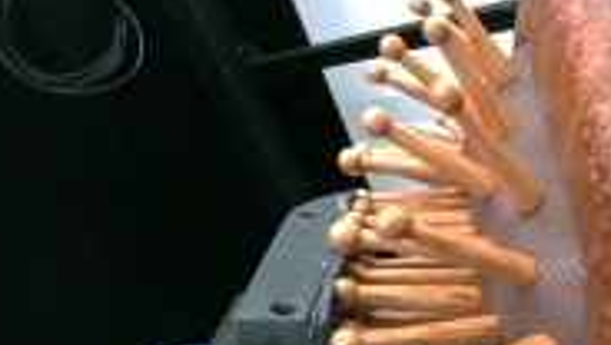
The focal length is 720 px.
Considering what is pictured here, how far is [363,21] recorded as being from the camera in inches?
62.08

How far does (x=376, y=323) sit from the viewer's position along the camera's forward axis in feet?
0.311

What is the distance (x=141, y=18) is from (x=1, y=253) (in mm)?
504

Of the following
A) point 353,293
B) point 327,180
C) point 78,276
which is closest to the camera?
point 353,293

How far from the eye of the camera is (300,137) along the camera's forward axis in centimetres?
153.0

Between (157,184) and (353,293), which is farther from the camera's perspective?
(157,184)

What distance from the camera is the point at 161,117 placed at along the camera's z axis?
1521 millimetres

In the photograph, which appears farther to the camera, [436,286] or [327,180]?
[327,180]

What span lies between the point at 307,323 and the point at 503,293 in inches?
0.97

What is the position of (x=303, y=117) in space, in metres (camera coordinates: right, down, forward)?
(0.004, -0.110, 1.503)

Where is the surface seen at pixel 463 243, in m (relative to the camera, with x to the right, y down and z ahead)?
(0.020, 0.009, 0.087)

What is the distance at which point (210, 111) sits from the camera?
5.172 feet

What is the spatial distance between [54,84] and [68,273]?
346mm

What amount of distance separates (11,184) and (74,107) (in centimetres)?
17.8

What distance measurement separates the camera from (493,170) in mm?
90

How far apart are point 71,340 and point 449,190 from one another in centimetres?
141.5

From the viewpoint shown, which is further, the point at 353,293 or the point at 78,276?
the point at 78,276

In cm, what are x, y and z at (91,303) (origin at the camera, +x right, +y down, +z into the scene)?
(-39.3, 24.9, 144.3)

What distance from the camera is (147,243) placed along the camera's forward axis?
150.9 cm

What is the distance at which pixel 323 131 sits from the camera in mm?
1498

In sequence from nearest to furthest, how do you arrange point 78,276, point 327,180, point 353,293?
point 353,293
point 78,276
point 327,180

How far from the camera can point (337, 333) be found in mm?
91

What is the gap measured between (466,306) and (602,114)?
3.3 centimetres
